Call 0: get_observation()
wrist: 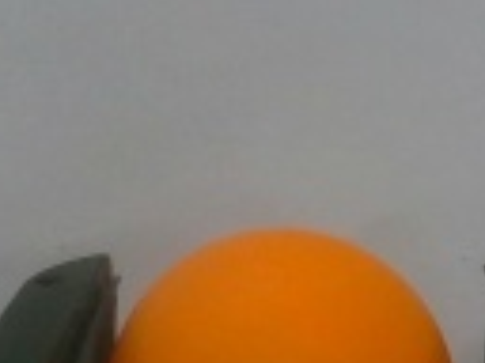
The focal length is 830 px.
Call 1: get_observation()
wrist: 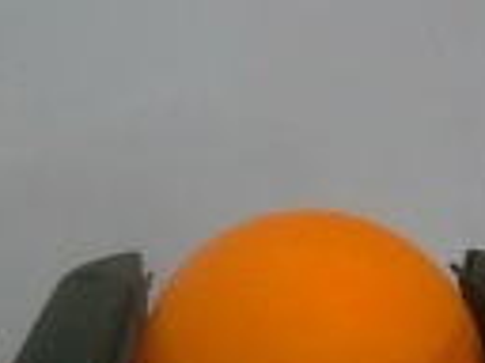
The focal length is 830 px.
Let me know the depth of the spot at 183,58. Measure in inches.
9.5 inches
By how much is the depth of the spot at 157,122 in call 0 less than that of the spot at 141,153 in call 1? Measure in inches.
3.3 inches
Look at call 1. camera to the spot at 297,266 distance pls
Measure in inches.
3.3 inches
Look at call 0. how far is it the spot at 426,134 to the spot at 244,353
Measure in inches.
3.2 inches
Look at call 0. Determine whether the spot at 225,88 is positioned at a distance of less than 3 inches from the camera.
no
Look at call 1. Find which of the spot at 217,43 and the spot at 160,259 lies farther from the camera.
the spot at 217,43
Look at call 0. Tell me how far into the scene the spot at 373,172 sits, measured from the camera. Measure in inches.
5.4 inches
